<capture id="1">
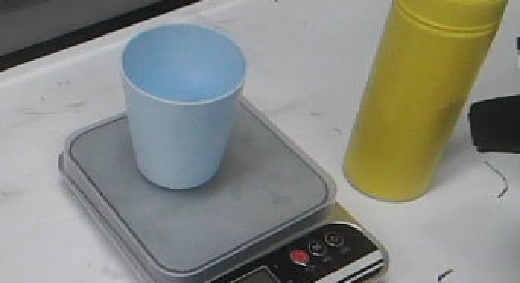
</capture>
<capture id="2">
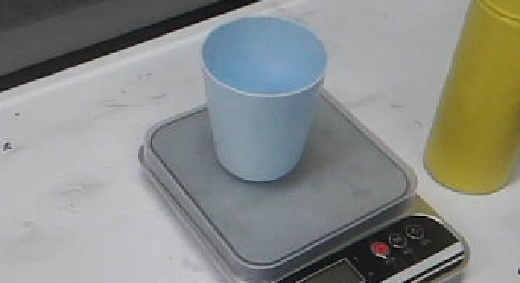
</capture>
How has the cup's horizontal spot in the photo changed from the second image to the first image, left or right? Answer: left
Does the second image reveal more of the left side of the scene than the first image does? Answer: yes
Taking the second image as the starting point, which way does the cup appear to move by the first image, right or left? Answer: left
